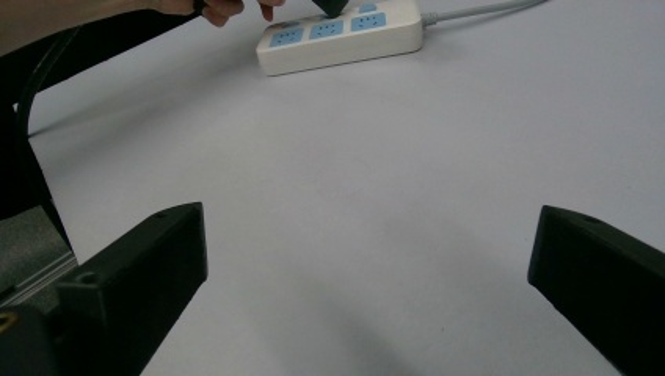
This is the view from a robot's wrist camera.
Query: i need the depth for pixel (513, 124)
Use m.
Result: The estimated depth of pixel (513, 124) from the camera is 0.238 m.
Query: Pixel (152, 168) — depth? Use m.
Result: Pixel (152, 168) has a depth from the camera of 0.299 m.
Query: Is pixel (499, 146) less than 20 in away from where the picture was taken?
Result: yep
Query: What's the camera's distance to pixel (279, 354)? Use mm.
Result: Looking through the camera, pixel (279, 354) is about 172 mm away.
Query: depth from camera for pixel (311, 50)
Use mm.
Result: Pixel (311, 50) has a depth from the camera of 332 mm.
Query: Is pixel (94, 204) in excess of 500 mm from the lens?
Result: nope
